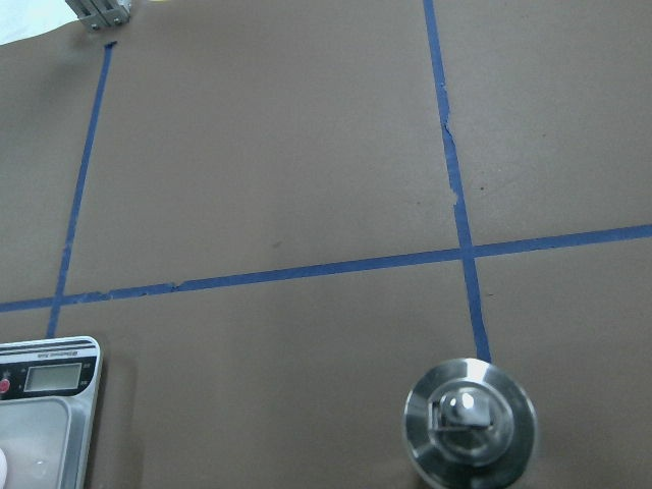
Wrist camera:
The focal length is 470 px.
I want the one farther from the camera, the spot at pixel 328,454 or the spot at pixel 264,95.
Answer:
the spot at pixel 264,95
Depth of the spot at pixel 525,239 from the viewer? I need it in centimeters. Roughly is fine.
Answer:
~38 cm
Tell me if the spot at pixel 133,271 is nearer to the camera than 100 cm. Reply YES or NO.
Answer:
YES
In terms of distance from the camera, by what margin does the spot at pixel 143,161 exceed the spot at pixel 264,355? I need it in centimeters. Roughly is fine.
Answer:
~12 cm
